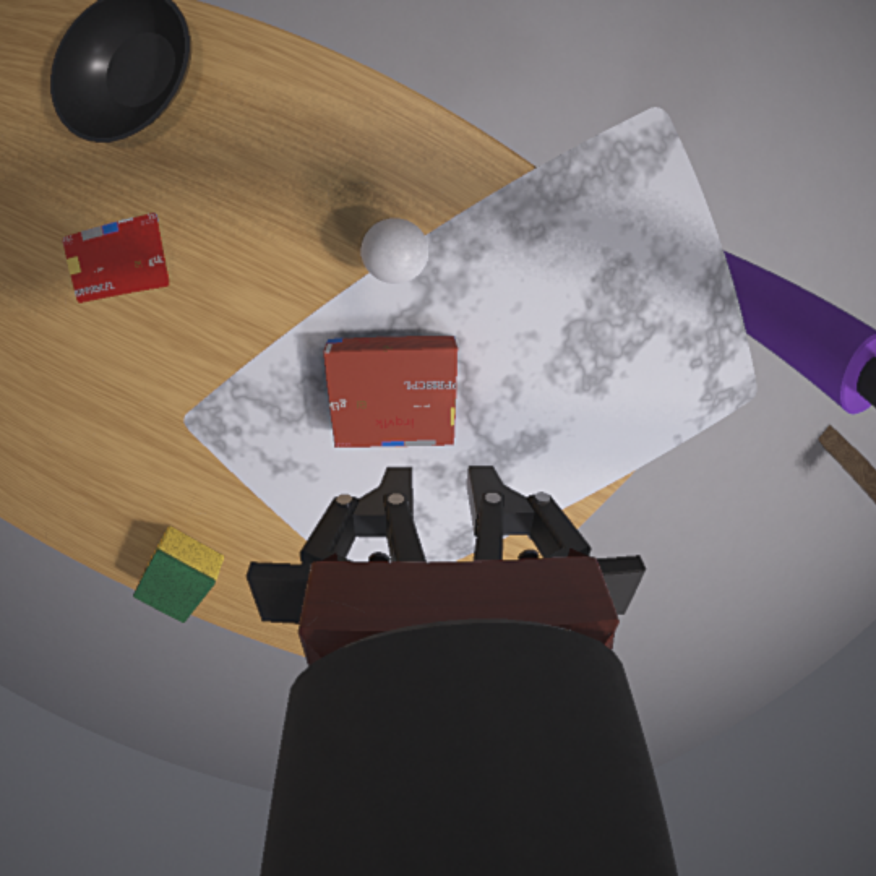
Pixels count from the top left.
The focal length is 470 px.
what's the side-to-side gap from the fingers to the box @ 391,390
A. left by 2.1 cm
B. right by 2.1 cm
A
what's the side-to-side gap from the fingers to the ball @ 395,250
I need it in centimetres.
left by 1.8 cm
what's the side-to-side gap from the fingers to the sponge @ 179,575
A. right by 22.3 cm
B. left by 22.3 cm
B
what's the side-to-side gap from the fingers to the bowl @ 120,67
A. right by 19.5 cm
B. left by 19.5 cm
B
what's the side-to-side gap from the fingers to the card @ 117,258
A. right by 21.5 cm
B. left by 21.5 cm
B
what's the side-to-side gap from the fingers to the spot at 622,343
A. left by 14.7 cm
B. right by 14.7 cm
B
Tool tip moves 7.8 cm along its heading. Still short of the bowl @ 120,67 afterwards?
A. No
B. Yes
B
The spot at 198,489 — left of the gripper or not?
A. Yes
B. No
A
